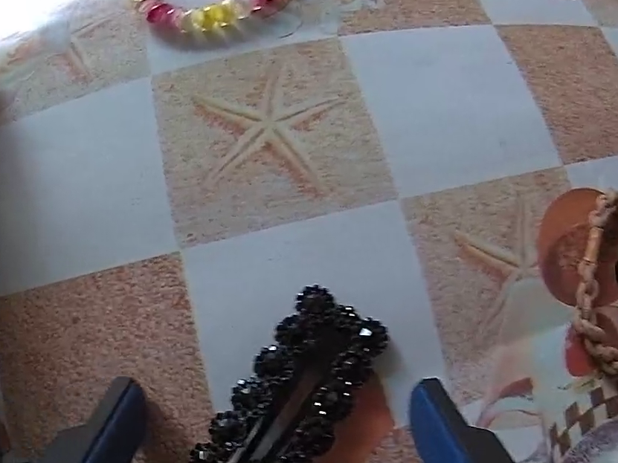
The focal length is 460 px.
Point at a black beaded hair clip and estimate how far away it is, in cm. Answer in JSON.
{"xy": [261, 449], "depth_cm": 11.1}
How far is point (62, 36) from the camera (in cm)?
14.9
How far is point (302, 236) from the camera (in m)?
0.131
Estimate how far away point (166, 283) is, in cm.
12.8
